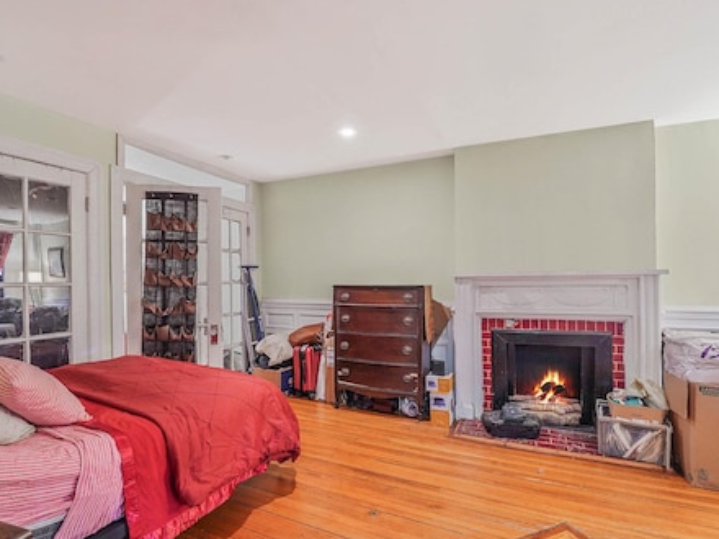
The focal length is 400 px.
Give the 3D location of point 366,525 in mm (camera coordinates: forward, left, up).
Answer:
(2100, -36, -1342)

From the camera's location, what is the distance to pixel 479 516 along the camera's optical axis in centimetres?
217

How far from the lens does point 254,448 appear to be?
2164 millimetres

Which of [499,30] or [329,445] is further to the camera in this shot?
[329,445]

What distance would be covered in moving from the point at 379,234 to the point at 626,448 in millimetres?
2876

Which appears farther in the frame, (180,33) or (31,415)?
(180,33)

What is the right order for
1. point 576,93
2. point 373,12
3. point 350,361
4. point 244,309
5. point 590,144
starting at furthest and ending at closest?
point 244,309
point 350,361
point 590,144
point 576,93
point 373,12

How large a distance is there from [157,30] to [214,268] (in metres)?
2.14

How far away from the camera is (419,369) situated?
12.1ft

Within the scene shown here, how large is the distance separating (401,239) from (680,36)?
273cm

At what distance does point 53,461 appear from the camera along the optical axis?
56.5 inches

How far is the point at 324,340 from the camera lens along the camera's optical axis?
14.1ft

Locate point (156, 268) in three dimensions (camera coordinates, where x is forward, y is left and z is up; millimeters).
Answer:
(3614, 1828, 4)

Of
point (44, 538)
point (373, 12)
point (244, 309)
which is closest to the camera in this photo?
point (44, 538)

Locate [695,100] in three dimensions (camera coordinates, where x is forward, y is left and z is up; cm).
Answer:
(288, -236, 119)

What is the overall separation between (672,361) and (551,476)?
1156mm

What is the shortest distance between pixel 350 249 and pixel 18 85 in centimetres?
309

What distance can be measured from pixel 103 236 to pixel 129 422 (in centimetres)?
208

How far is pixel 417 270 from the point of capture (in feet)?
14.2

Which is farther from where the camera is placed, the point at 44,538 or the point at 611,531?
the point at 611,531

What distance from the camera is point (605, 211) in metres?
3.34

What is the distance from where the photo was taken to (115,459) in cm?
159

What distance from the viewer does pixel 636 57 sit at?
2.32 metres
